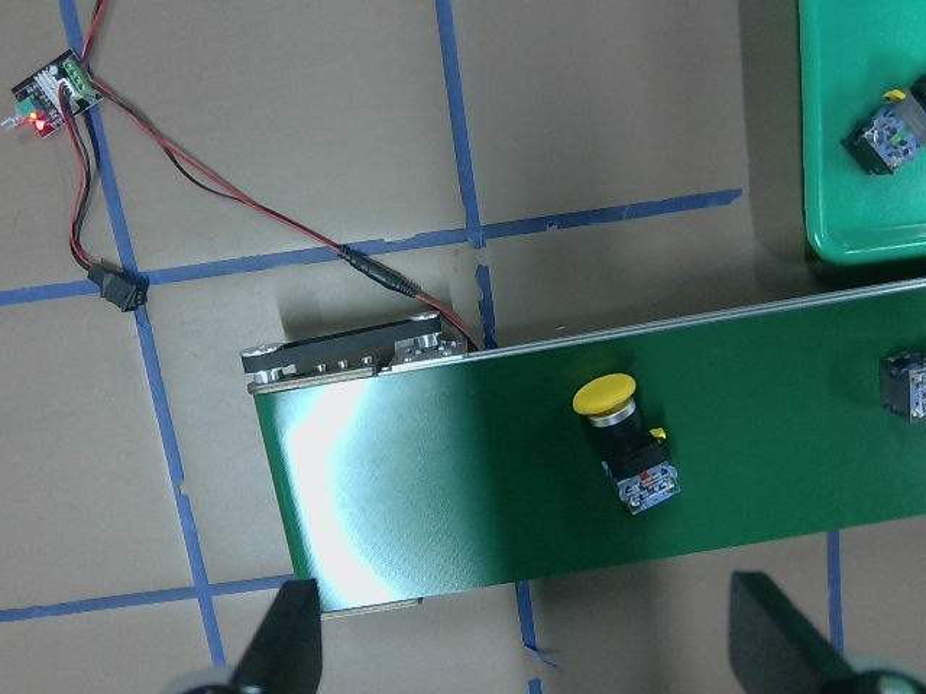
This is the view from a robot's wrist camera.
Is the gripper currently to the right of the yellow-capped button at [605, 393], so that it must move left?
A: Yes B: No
B
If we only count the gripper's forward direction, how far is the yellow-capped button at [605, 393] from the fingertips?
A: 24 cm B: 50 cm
A
